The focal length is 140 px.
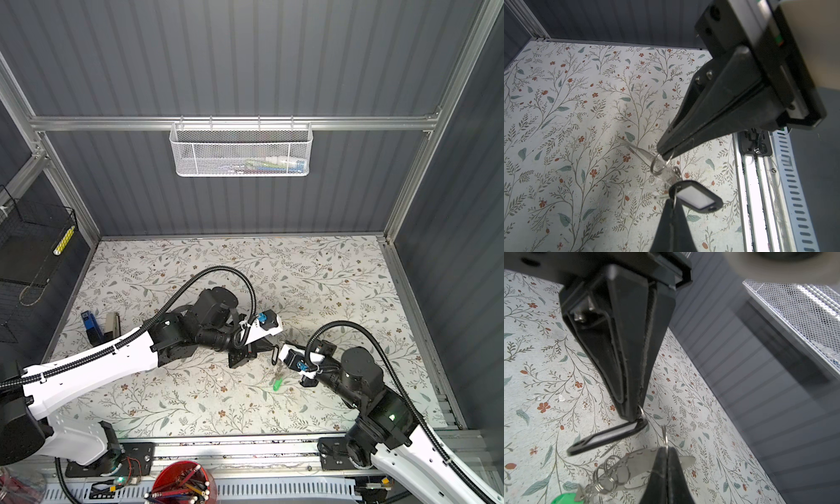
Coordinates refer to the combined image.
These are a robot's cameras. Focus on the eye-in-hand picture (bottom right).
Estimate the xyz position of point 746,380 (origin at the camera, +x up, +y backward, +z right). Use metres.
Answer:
(-0.011, -0.612, 0.317)

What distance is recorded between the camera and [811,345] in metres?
0.381

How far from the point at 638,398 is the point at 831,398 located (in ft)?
2.093

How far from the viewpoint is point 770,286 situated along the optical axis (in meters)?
0.443

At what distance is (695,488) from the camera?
0.344 meters

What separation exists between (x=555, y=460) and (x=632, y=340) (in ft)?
0.859

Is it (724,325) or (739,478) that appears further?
(724,325)

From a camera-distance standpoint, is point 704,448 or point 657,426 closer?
point 657,426

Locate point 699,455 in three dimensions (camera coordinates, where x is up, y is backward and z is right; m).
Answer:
(-0.203, -0.407, 0.076)

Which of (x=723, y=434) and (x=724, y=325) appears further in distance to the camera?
(x=724, y=325)

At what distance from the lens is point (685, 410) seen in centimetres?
48.3

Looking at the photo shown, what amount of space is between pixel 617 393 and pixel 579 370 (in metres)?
0.299

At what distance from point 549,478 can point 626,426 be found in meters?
0.222

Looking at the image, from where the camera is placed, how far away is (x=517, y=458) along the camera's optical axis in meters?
0.197

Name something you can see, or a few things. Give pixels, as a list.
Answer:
- flat grey metal keyring [641, 461]
- bright green plastic tag [563, 499]

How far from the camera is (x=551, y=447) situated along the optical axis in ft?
0.742

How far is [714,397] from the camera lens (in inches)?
25.89

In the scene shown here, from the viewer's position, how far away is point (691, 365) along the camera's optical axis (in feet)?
2.320
